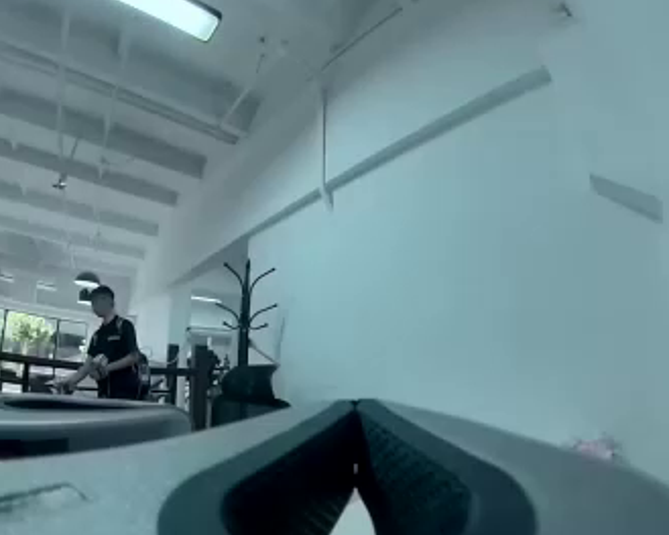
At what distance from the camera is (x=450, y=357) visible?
3.640 ft

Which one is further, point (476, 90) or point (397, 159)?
point (397, 159)

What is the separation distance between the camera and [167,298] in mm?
4404

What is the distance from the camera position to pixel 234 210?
2.988 metres

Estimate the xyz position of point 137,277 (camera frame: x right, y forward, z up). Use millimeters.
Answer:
(-4104, 5873, -262)

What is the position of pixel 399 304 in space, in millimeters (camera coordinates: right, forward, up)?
(289, 1349, -166)

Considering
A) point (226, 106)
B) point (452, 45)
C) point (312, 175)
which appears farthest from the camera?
point (226, 106)

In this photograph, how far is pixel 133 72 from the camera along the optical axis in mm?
2449

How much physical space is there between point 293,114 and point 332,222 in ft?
4.288

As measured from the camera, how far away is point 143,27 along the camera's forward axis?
6.782ft

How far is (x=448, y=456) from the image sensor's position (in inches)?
2.82

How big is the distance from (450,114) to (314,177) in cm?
100.4

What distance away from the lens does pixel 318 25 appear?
2012 millimetres

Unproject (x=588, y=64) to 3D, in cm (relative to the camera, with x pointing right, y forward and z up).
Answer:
(83.9, 69.5, 66.4)

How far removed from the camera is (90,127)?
3.265 metres

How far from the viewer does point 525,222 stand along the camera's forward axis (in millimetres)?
975

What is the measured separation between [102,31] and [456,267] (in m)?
3.733

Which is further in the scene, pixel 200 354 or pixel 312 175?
pixel 200 354

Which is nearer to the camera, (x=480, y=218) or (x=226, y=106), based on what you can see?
(x=480, y=218)

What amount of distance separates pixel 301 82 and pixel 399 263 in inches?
84.56

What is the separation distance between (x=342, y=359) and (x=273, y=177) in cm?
163.7

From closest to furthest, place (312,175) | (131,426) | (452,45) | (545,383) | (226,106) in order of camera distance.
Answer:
(131,426), (545,383), (452,45), (312,175), (226,106)

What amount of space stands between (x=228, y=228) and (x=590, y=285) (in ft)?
9.615
